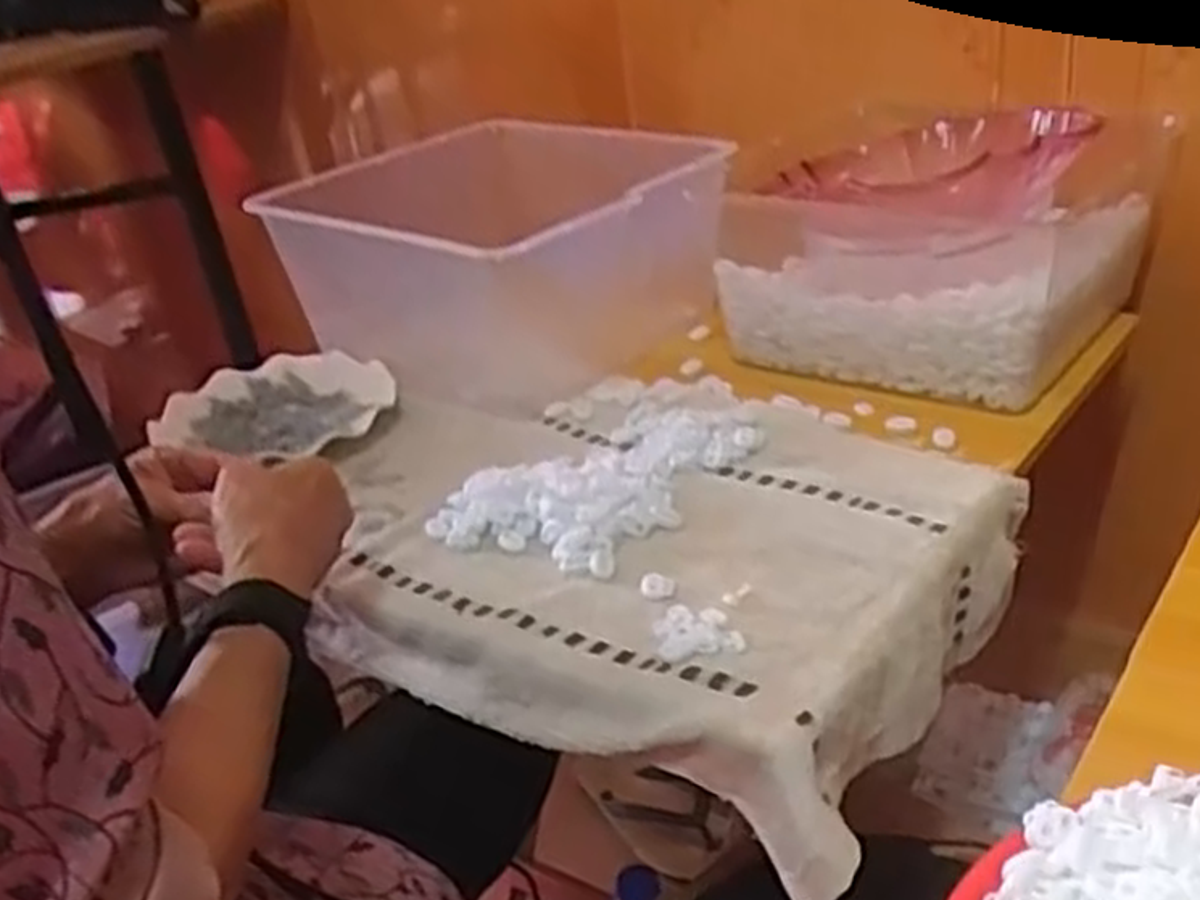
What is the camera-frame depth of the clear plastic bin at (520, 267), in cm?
99.7
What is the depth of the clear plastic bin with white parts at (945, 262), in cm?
94.8
